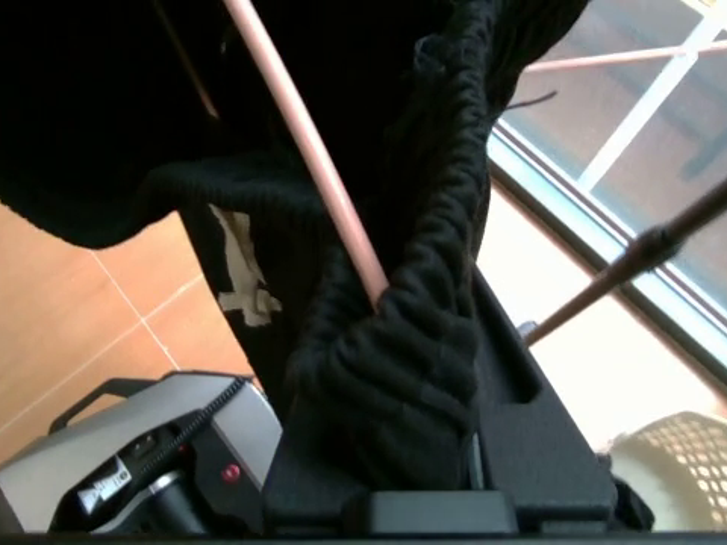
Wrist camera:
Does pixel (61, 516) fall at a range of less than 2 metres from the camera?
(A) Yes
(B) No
(A) Yes
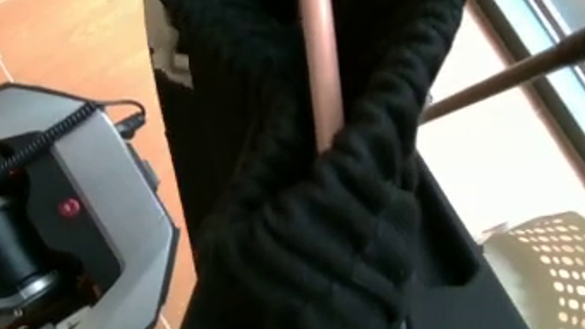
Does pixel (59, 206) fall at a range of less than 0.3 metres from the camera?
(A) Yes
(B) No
(B) No
